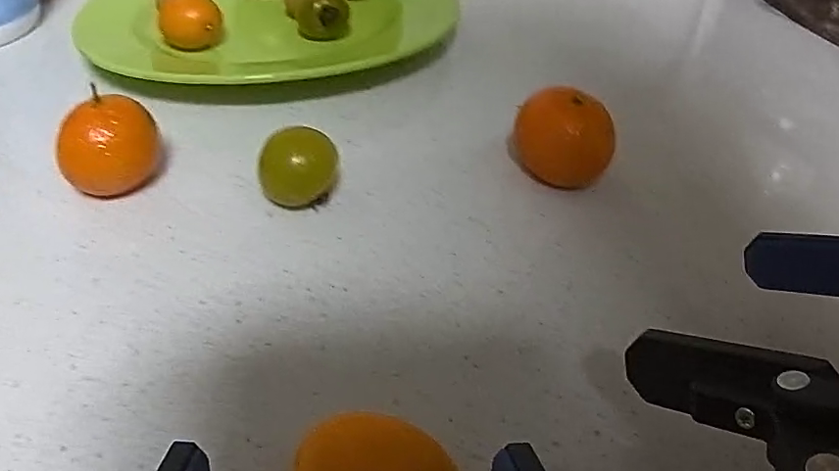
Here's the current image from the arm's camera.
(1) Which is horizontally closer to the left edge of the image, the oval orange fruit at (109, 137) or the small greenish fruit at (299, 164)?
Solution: The oval orange fruit.
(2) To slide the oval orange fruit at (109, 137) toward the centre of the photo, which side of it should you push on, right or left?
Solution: Left.
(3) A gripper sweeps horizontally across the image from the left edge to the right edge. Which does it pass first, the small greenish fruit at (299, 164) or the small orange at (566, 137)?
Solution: The small greenish fruit.
